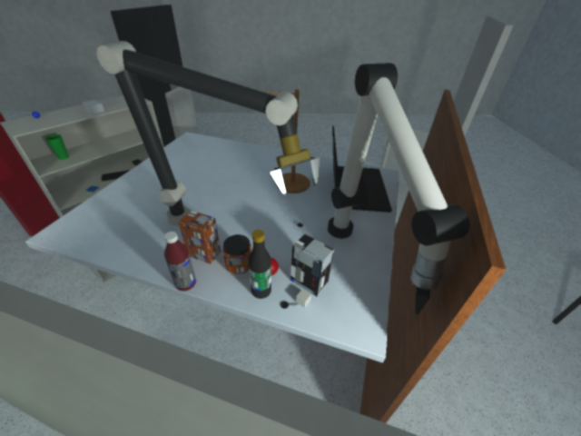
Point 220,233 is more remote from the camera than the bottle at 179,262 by 26.6cm.
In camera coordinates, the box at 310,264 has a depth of 79.0cm.
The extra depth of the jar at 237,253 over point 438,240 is 30.1cm.
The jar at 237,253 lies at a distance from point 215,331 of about 100.5cm.
